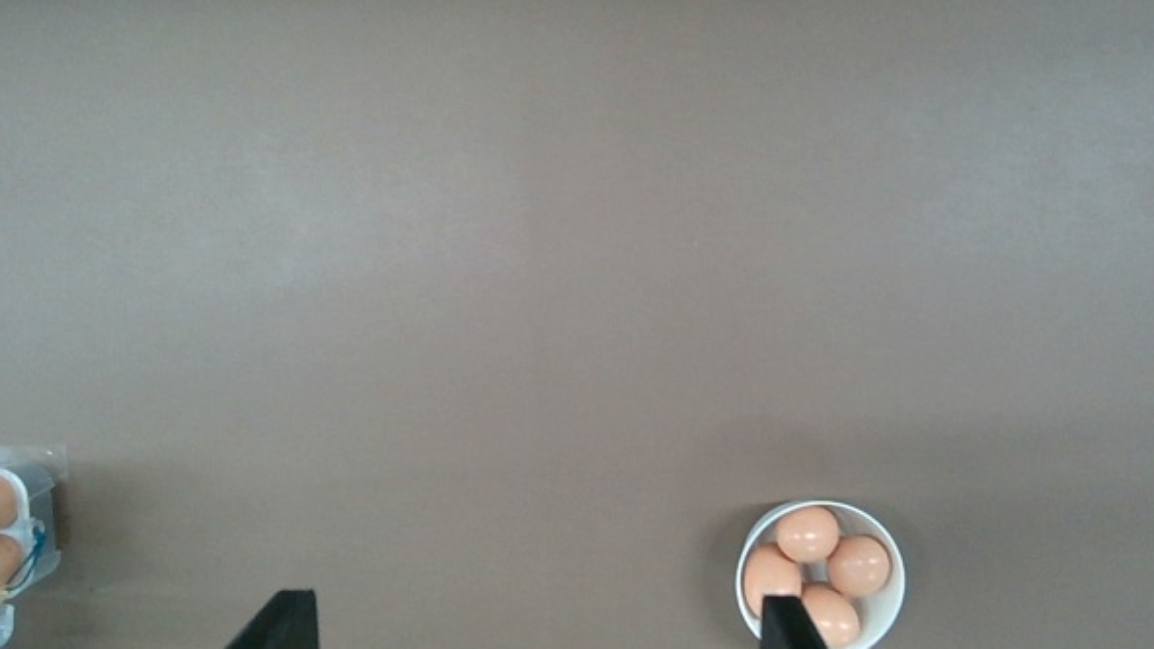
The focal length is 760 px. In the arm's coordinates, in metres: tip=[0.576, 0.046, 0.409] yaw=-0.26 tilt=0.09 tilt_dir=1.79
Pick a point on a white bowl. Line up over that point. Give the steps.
White bowl: at (878, 610)
Spot straight below the gripper: (599, 396)
Error right in the picture ≈ 0.197 m
Error up in the picture ≈ -0.150 m
Picture right, in the arm's axes = (cos(yaw), sin(yaw)) = (cos(-0.26), sin(-0.26)) = (0.966, -0.257)
Picture up, in the arm's axes = (-sin(yaw), cos(yaw)) = (0.257, 0.966)
Move = error right × picture right + error up × picture up = 0.197 × (0.966, -0.257) + (-0.150) × (0.257, 0.966) = (0.152, -0.196) m
New position = tip + move = (0.576, 0.046) + (0.152, -0.196) = (0.728, -0.150) m
Distance to move = √(0.152² + (-0.196)²) = 0.248 m
Already lined up (within 0.02 m)? 0.248 ≥ 0.02, so no
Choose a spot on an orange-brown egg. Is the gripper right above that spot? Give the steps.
Orange-brown egg: at (770, 575)
Spot straight below the gripper: (599, 396)
Error right in the picture ≈ 0.121 m
Error up in the picture ≈ -0.123 m
Picture right, in the arm's axes = (cos(yaw), sin(yaw)) = (cos(-0.26), sin(-0.26)) = (0.966, -0.257)
Picture up, in the arm's axes = (-sin(yaw), cos(yaw)) = (0.257, 0.966)
Move = error right × picture right + error up × picture up = 0.121 × (0.966, -0.257) + (-0.123) × (0.257, 0.966) = (0.085, -0.150) m
New position = tip + move = (0.576, 0.046) + (0.085, -0.150) = (0.661, -0.104) m
Distance to move = √(0.085² + (-0.150)²) = 0.172 m
Lined up (within 0.02 m)? 0.172 ≥ 0.02, so no
